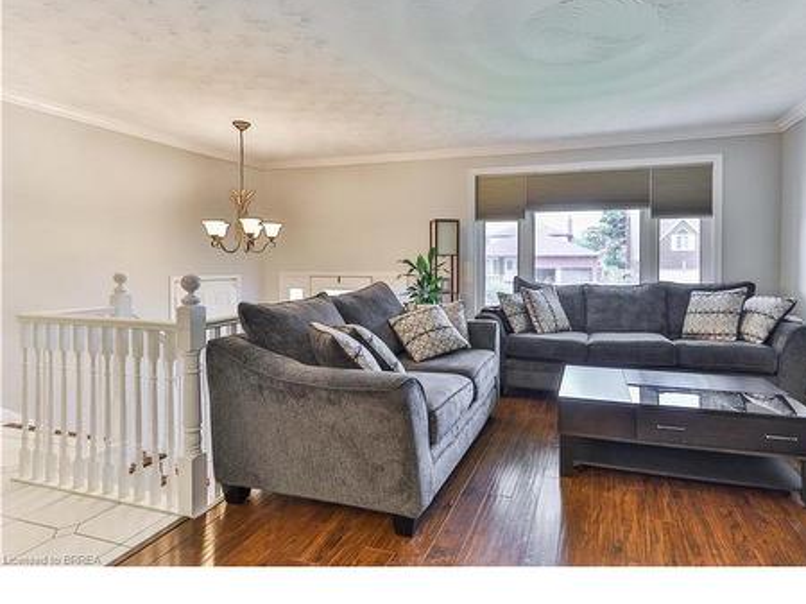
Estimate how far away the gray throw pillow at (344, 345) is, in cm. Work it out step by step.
Opposite edges: (309, 324), (380, 371)
True size ~ 40.2 cm
Apparent size = sqrt((380 - 309)**2 + (371 - 324)**2) = 85 px
Focal length ~ 450 px
Distance from the camera = focal length * true size / apparent size = 450 * 40.2 / 85 = 212.8 cm
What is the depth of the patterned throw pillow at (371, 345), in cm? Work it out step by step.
Opposite edges: (350, 324), (401, 372)
True size ~ 36.7 cm
Apparent size = sqrt((401 - 350)**2 + (372 - 324)**2) = 70 px
Distance from the camera = focal length * true size / apparent size = 450 * 36.7 / 70 = 235.9 cm
